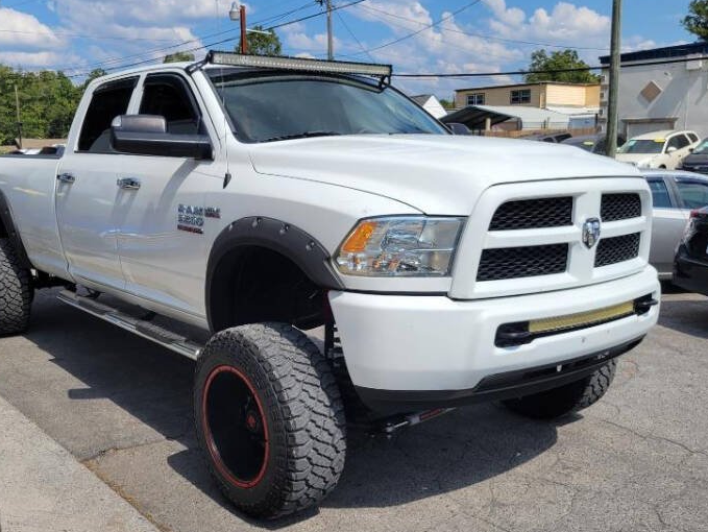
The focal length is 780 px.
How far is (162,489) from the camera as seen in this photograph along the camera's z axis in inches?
144

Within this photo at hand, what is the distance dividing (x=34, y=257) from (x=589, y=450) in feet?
13.9

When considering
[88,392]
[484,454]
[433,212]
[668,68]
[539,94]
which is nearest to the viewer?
[433,212]

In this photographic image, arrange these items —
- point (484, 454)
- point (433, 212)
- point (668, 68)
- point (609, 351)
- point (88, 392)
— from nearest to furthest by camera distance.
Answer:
point (433, 212) → point (609, 351) → point (484, 454) → point (88, 392) → point (668, 68)

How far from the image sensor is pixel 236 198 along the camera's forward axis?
357cm

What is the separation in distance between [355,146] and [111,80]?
2267 millimetres

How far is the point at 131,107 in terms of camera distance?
4651 mm

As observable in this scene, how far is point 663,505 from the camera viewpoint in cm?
357

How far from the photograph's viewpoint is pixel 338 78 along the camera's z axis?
4583mm

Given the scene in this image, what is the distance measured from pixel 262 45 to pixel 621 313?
191 feet

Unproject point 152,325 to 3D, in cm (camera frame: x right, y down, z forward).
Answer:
(-117, 35, 447)

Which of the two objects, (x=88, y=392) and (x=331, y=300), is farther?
(x=88, y=392)

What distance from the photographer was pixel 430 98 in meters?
63.5

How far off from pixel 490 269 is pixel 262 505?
4.41 feet

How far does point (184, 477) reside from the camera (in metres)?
3.79

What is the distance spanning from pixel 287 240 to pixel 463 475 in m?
1.56

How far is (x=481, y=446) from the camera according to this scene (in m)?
4.26

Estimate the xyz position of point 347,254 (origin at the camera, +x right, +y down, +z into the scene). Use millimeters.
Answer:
(-25, -45, 2976)

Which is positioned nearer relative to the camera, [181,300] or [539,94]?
[181,300]

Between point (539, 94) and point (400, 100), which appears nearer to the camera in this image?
point (400, 100)

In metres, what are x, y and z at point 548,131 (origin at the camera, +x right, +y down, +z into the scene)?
(10.18, -7.01, 41.82)

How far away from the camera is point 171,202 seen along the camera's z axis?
4033 millimetres

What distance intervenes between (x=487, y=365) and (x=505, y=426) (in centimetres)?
177
